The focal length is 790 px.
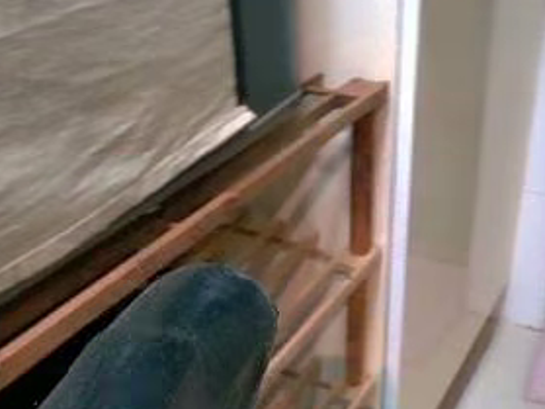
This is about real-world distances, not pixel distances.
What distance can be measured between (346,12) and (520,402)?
0.77 m

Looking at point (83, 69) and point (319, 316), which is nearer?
point (83, 69)

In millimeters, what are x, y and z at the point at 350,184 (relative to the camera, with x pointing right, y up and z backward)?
(80, 20, -794)

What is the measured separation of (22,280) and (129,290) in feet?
0.22

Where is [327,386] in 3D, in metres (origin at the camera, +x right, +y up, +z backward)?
(0.062, -0.205, -0.874)

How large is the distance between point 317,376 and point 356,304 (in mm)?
91

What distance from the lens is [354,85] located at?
74.7cm

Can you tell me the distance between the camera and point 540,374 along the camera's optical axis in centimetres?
127.4

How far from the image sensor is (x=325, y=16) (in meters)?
0.77

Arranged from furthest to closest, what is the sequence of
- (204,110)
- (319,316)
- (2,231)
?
(319,316) > (204,110) > (2,231)

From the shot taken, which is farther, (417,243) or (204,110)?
(417,243)

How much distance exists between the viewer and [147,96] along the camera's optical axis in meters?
0.47

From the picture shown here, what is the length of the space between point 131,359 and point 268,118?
539 millimetres

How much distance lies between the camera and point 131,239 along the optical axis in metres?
0.49

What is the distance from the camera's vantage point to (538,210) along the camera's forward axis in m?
1.28

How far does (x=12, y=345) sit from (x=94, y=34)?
160 millimetres

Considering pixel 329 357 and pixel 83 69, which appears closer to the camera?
pixel 83 69

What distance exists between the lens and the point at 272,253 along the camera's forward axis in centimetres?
77.2

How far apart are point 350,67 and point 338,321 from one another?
0.27 m

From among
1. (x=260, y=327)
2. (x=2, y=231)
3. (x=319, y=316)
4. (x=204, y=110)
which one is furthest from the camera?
(x=319, y=316)

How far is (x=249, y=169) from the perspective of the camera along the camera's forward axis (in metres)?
0.58

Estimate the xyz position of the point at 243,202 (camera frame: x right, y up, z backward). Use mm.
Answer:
(-18, 1, -551)

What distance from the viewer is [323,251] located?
2.704 feet
